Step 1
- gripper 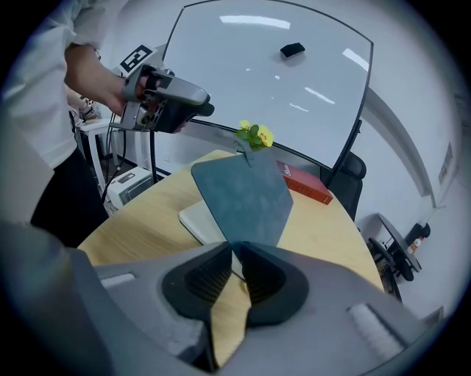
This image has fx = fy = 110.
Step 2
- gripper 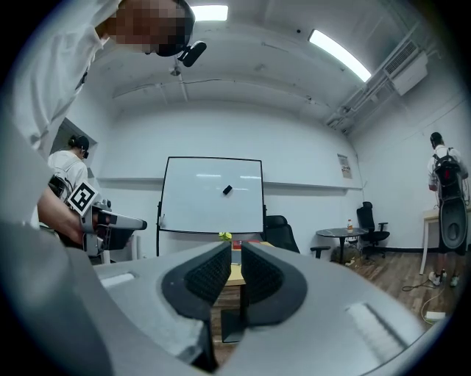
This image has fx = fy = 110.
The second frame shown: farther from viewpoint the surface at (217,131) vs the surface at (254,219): the surface at (217,131)
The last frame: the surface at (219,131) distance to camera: 165.6cm
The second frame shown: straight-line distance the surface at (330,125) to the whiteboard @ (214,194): 313.4cm
